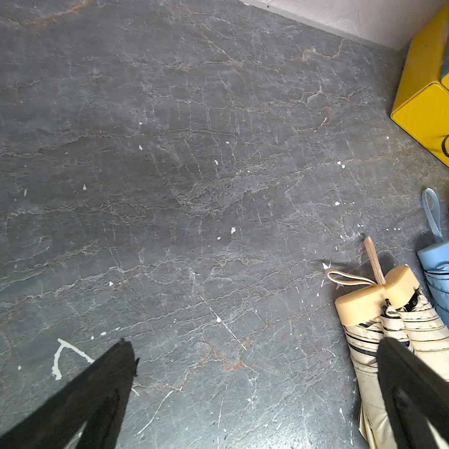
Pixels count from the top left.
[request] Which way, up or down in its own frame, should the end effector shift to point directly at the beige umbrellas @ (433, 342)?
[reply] down
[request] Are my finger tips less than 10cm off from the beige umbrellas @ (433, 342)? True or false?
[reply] false
